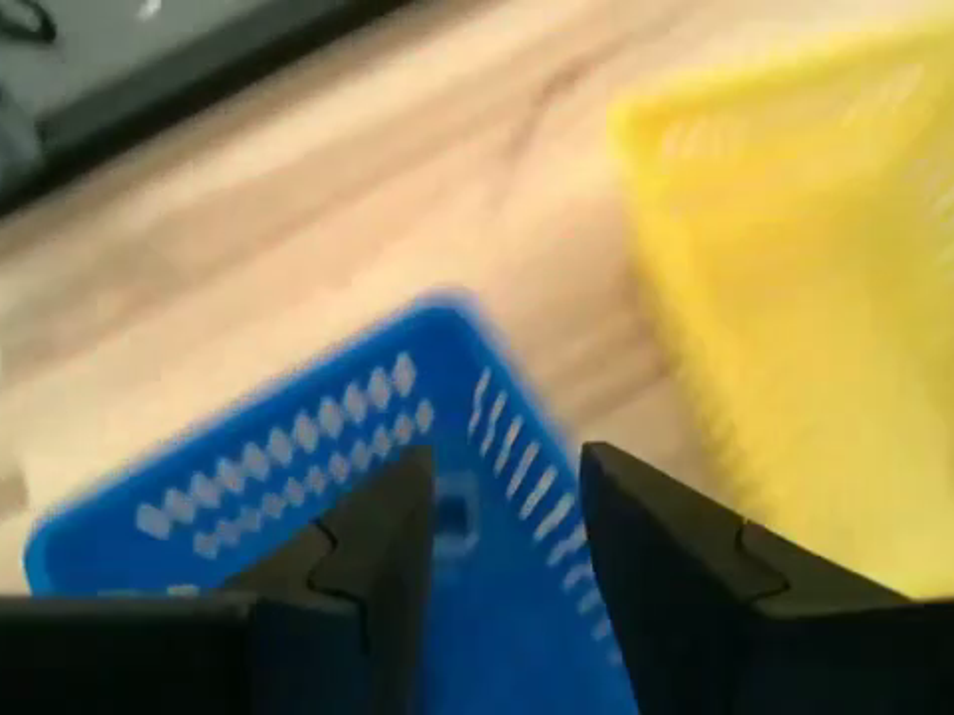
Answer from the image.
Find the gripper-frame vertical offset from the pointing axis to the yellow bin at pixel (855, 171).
The gripper should go 4.4cm up.
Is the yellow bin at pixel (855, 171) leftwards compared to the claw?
no
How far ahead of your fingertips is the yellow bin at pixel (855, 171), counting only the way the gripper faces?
I'd say 11.2cm.
